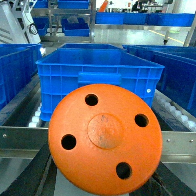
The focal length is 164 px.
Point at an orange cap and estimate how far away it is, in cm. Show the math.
Position in the image: (105, 139)
Edge pixels: (48, 139), (161, 139)
Size in pixels = 161 - 48 = 113 px
Physical size ~ 4.7 cm
Depth = focal length * physical size / size in pixels = 164 * 4.7 / 113 = 6.8 cm
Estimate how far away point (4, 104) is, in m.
0.524
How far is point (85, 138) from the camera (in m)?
0.066
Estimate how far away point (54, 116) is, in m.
0.070
